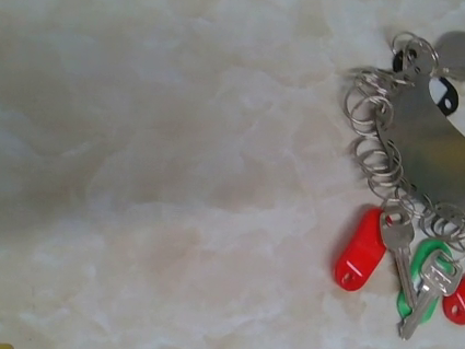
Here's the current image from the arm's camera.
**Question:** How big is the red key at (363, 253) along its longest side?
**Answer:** 3.9 centimetres

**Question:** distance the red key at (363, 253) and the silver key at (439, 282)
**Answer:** 5.4 centimetres

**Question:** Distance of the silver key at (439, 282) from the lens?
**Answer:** 23.9 centimetres

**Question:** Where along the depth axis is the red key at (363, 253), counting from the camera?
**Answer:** 22.2 centimetres

